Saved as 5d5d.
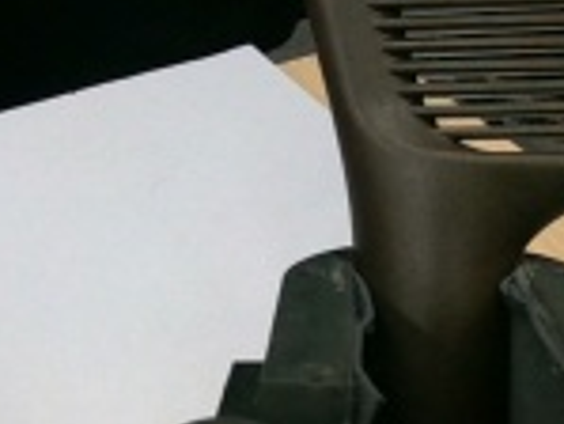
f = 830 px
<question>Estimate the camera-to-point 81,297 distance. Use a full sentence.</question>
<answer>The depth of point 81,297 is 37.2 centimeters.</answer>
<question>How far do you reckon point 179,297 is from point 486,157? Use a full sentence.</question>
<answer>The vector from point 179,297 to point 486,157 has a length of 29.0 centimeters.</answer>
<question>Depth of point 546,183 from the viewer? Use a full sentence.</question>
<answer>Looking through the camera, point 546,183 is about 9.4 centimeters away.</answer>
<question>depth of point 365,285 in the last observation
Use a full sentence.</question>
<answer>From the lens, point 365,285 in the last observation is about 10.2 centimeters away.</answer>
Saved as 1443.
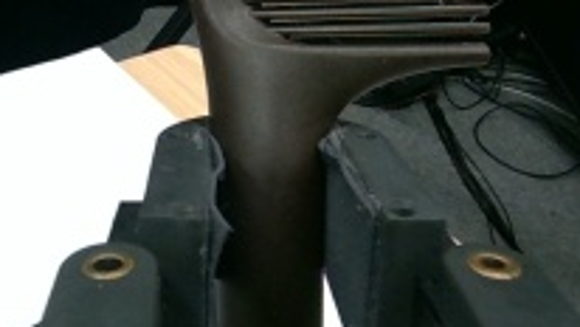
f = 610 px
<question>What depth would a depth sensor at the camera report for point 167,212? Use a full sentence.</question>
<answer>Point 167,212 lies at roughly 7.7 centimeters from the camera.</answer>
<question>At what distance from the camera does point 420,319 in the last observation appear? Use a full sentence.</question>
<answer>Point 420,319 in the last observation appears at a camera distance of 7.8 centimeters.</answer>
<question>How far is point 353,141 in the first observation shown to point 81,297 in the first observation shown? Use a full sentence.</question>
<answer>The 3D distance between point 353,141 in the first observation shown and point 81,297 in the first observation shown comes to 29.2 centimeters.</answer>
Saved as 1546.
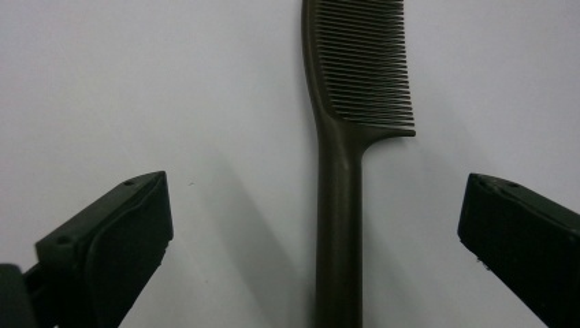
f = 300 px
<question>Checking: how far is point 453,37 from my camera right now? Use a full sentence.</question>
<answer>From the viewpoint of this photo, point 453,37 is 15.1 centimeters away.</answer>
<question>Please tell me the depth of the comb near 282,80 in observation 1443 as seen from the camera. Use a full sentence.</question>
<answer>The comb near 282,80 in observation 1443 appears at a camera distance of 9.5 centimeters.</answer>
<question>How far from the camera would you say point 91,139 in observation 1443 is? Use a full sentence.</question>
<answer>Seen from the camera, point 91,139 in observation 1443 lies at a depth of 40.1 centimeters.</answer>
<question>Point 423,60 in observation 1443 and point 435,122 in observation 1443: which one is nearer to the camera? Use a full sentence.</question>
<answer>Of point 423,60 in observation 1443 and point 435,122 in observation 1443, the one in front from the camera's view is point 423,60 in observation 1443.</answer>
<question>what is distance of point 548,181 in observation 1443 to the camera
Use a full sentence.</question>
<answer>The z-distance from the camera to point 548,181 in observation 1443 is 155.7 centimeters.</answer>
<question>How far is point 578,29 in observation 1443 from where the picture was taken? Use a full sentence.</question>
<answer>The depth of point 578,29 in observation 1443 is 157.7 centimeters.</answer>
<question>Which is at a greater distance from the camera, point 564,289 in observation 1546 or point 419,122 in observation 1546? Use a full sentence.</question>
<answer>Between point 564,289 in observation 1546 and point 419,122 in observation 1546, the one lying at greater depth is point 419,122 in observation 1546.</answer>
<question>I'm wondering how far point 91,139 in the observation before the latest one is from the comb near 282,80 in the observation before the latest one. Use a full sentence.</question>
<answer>distance from the comb near 282,80 in the observation before the latest one to point 91,139 in the observation before the latest one is roughly 33.4 centimeters</answer>
